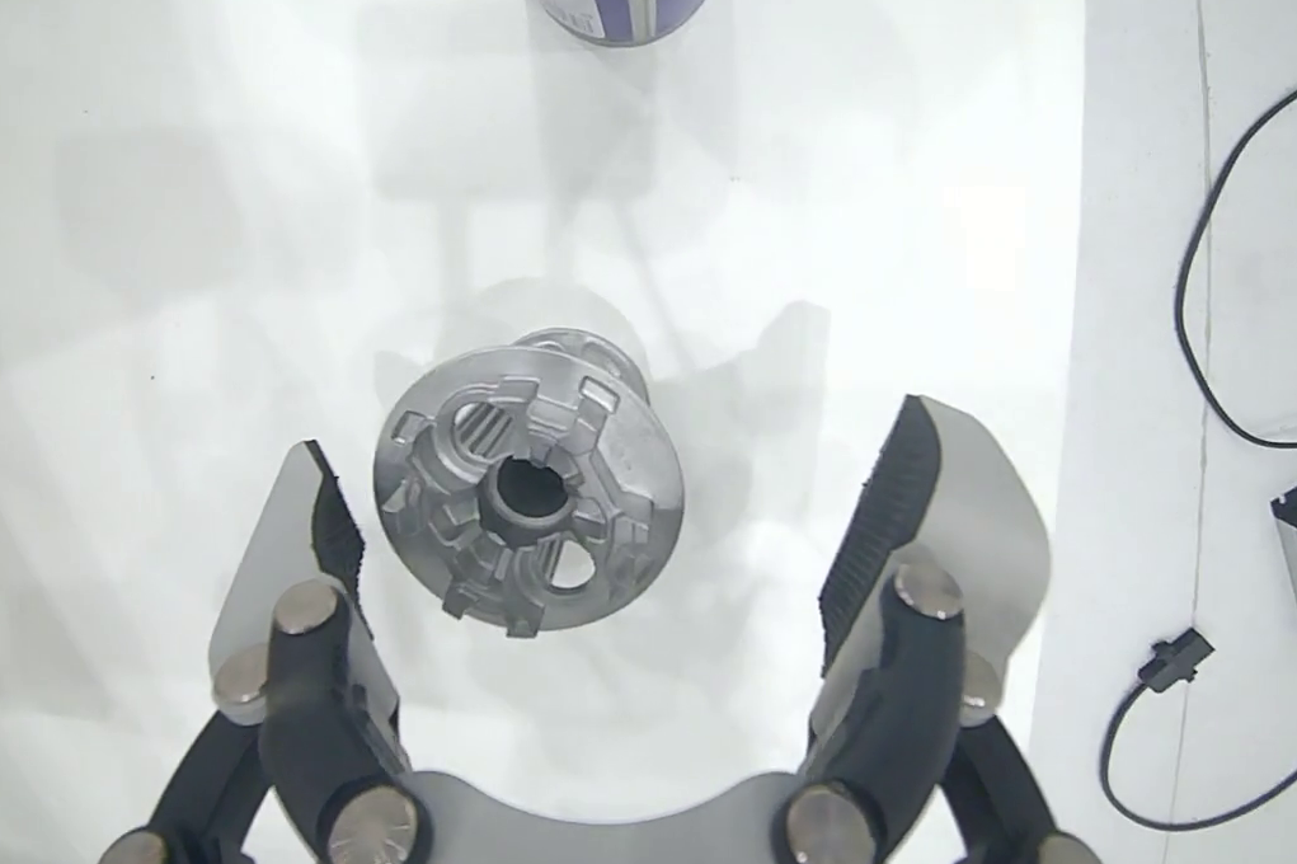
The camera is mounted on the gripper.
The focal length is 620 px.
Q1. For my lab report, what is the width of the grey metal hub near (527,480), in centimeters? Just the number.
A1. 5.8

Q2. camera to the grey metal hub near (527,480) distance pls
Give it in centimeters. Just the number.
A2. 12.0

